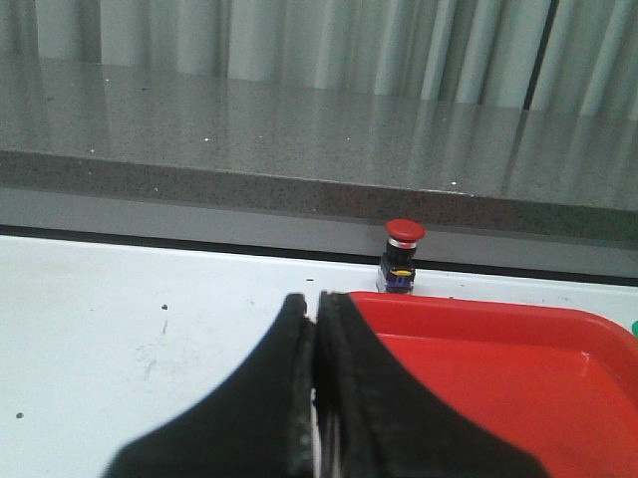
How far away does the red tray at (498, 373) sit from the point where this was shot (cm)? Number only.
40.3
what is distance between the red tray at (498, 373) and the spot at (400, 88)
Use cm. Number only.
79.2
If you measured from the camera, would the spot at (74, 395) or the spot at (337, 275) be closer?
spot at (74, 395)
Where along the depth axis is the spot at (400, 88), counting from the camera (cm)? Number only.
107.9
